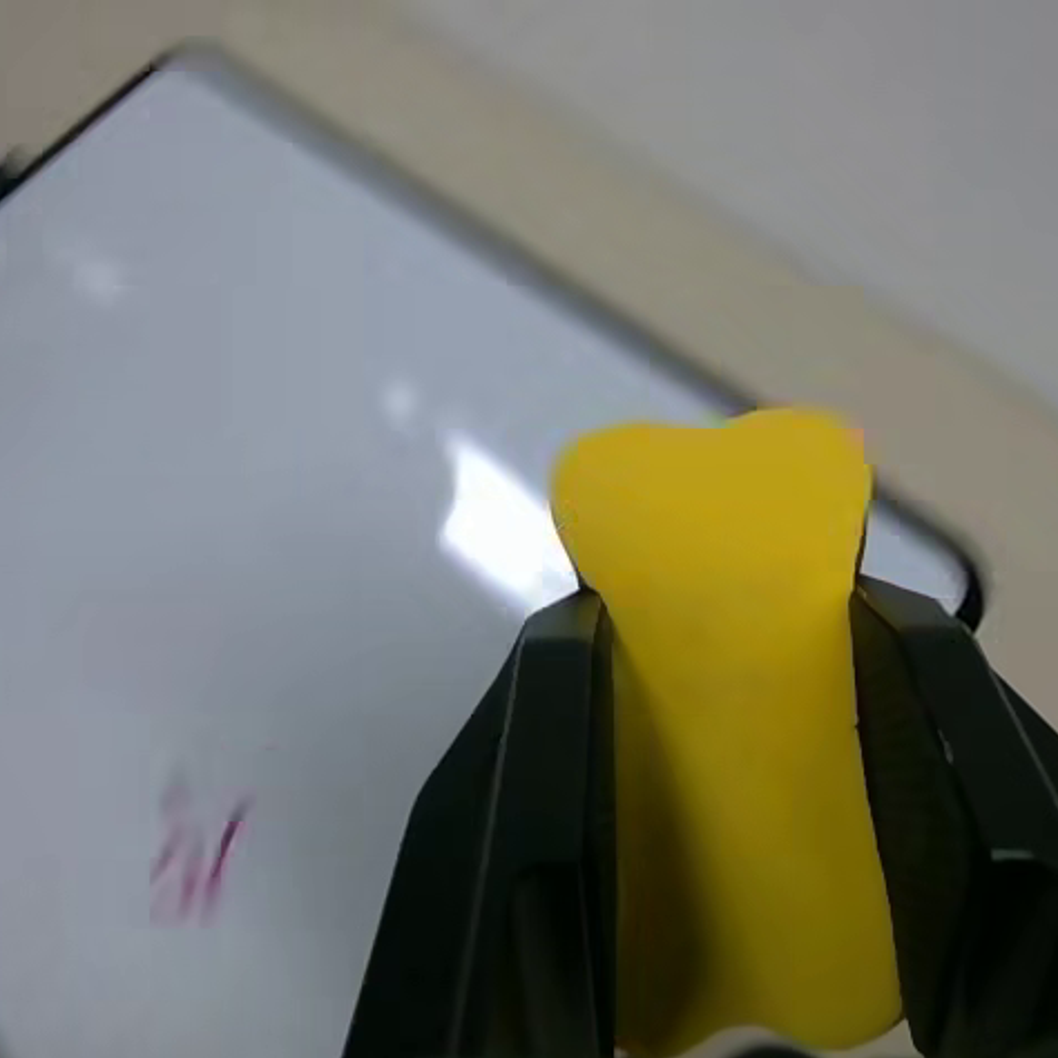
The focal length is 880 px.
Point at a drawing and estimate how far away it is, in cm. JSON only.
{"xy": [199, 849], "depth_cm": 18.2}
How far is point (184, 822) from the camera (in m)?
0.18
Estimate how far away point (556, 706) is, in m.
0.07
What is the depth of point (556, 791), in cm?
6.5
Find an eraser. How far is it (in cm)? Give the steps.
Location: (728, 715)
Endpoints: (708, 429), (741, 1024)
Size in the image = √((741 - 708)² + (1024 - 429)²) = 596 px
True size ≈ 6.1 cm
Distance from the camera = focal length × true size / size in the image = 880 × 6.1 / 596 = 9.0 cm
